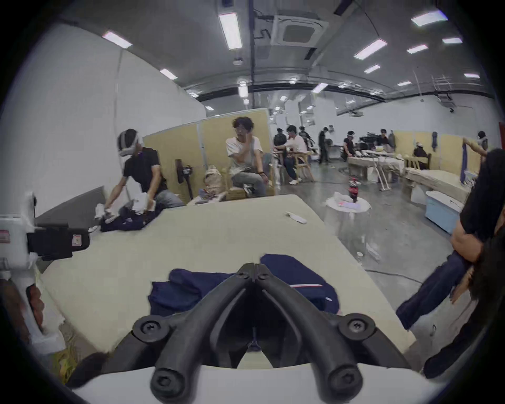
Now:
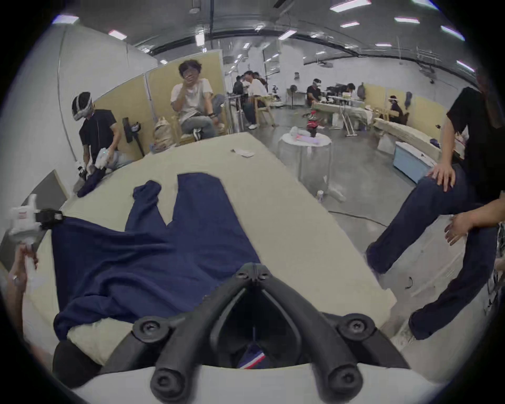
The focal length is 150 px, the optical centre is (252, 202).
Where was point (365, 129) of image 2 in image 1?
[398, 180]
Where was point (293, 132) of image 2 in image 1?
[337, 197]
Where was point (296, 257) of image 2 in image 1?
[346, 309]
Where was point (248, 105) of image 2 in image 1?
[289, 161]
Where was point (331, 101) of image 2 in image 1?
[365, 155]
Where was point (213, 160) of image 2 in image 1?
[272, 222]
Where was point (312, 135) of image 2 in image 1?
[354, 200]
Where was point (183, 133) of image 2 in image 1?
[233, 185]
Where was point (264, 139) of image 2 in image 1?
[305, 196]
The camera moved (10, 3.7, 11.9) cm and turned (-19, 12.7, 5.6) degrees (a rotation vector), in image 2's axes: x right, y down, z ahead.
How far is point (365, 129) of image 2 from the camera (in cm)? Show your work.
In image 1: (398, 180)
Lens distortion: too large to triangulate
Estimated depth ~ 274.2 cm
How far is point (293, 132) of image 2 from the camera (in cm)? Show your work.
In image 1: (337, 197)
Lens distortion: too large to triangulate
Estimated depth ~ 87.4 cm
